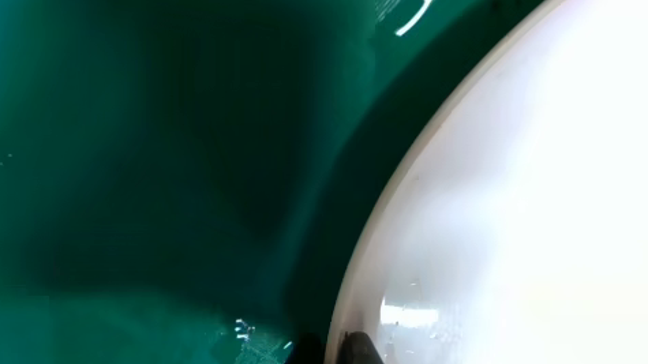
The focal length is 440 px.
Q: Camera distance of the tray near (100, 156)?
A: approx. 8.3 cm
Q: I need to know: is the surface at (525, 33) over 10 cm from the camera? Reply YES or NO.
A: NO
Q: What is the depth value of the surface at (433, 316)?
A: approx. 9.3 cm
Q: If you measured straight from the surface at (579, 240) to the tray near (100, 156) with a ruler, what would you get?
A: approx. 9.6 cm
Q: What's the range from the camera to the surface at (72, 147)?
A: approx. 8.2 cm
Q: What distance is there between the surface at (529, 164) and the surface at (72, 147)?
A: approx. 8.6 cm
Q: Distance from the surface at (525, 33) to the surface at (553, 59)?
A: approx. 0.7 cm
Q: Quick one: depth of the surface at (579, 240)?
A: approx. 9.0 cm
